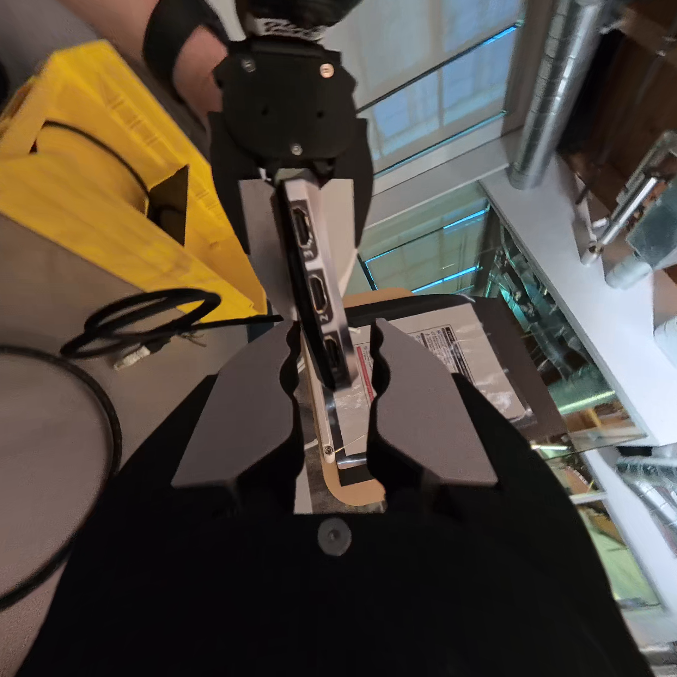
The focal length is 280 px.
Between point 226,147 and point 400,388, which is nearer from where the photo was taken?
point 400,388

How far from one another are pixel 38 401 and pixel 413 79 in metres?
3.483

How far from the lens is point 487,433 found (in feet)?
0.241

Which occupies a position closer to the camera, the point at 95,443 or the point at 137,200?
the point at 95,443

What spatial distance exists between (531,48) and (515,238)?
158.7 cm

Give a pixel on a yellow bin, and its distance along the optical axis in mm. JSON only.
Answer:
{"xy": [91, 183], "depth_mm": 236}

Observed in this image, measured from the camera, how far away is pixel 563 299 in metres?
2.520

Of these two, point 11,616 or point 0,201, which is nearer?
point 11,616

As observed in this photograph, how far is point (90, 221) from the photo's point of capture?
0.269m

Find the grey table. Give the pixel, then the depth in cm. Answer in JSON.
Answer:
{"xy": [47, 403], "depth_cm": 23.8}

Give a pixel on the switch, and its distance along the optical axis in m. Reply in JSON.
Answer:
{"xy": [317, 286], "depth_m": 0.130}

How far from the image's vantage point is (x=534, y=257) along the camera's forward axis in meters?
2.727

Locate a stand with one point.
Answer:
[457, 366]

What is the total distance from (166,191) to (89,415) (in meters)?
0.326

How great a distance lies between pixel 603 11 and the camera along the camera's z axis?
5.868 ft

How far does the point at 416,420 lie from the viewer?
0.077 m

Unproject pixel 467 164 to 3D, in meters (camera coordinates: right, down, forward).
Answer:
(1.449, -1.948, 3.185)

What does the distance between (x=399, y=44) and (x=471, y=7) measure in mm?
588

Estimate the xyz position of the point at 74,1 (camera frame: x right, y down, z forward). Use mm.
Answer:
(-159, -204, 172)

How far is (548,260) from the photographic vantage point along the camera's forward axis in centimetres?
268.0

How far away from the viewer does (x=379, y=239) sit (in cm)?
368.3
